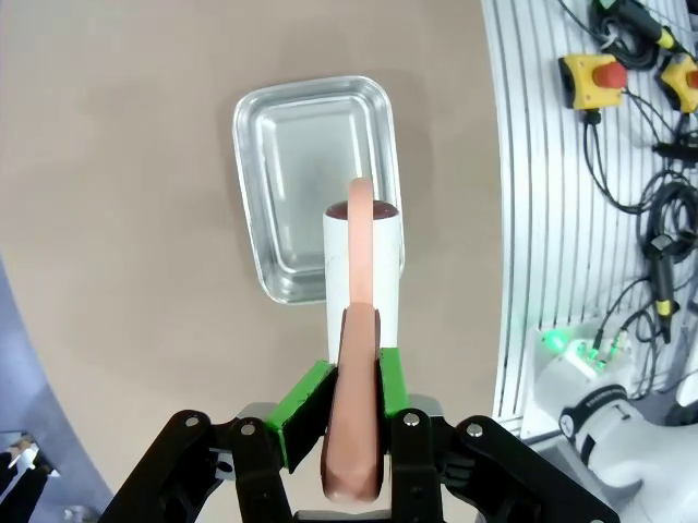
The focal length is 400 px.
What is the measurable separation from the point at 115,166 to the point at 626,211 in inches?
28.40

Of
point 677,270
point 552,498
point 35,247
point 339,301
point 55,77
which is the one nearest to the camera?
point 552,498

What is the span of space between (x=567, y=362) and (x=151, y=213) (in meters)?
0.642

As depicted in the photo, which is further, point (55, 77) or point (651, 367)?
point (651, 367)

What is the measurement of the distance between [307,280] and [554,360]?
48.1 cm

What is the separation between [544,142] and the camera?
0.504 m

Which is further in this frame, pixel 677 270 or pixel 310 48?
pixel 677 270

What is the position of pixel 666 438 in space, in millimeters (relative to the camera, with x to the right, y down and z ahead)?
(418, 225, 363)

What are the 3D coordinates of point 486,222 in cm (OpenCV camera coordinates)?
(14.2, -4.6, 38.7)

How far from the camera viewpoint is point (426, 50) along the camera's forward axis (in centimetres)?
33.0

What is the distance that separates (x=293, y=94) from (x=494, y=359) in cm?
36.0

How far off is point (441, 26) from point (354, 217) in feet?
0.857

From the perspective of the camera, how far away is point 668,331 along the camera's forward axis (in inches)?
23.41

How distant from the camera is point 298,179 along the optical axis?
1.182ft

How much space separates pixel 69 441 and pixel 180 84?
2023mm

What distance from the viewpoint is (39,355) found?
406mm

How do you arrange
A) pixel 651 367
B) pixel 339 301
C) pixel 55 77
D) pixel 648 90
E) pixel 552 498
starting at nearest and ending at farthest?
pixel 552 498 < pixel 339 301 < pixel 55 77 < pixel 648 90 < pixel 651 367

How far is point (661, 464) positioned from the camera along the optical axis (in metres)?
0.340

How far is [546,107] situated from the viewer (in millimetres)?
489

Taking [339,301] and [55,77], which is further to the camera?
[55,77]

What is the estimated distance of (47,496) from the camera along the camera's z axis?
65.57 inches

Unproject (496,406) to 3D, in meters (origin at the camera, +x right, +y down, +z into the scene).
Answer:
(0.267, 0.251, 0.650)

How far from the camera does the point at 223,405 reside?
1.441 feet
